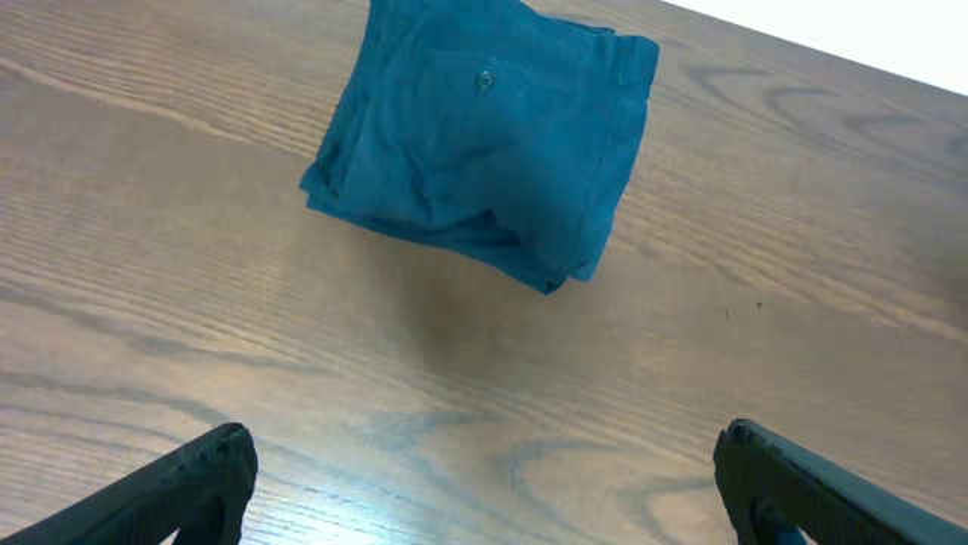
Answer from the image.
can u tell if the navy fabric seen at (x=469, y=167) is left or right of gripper Pretty sure it's left.
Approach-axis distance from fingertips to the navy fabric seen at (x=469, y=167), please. 12.9 in from the fingertips.
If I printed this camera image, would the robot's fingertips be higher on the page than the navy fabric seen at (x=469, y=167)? No.
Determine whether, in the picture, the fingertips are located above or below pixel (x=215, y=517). In the picture, the fingertips are above pixel (x=215, y=517).
